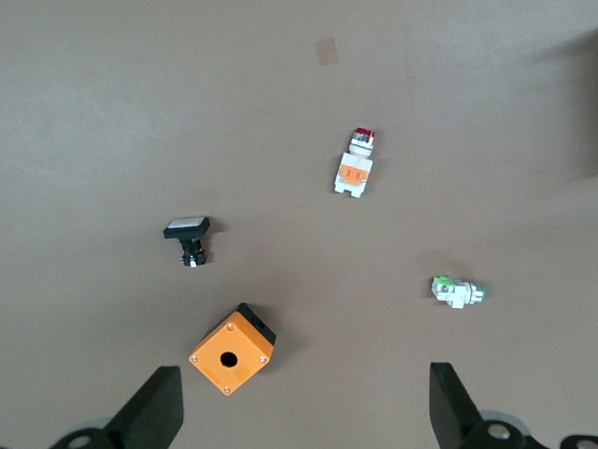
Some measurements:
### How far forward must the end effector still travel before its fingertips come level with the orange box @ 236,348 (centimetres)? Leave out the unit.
34.0

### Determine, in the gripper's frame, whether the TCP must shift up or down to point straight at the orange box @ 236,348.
down

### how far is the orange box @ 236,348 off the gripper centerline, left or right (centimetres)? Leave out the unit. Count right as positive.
-11.1

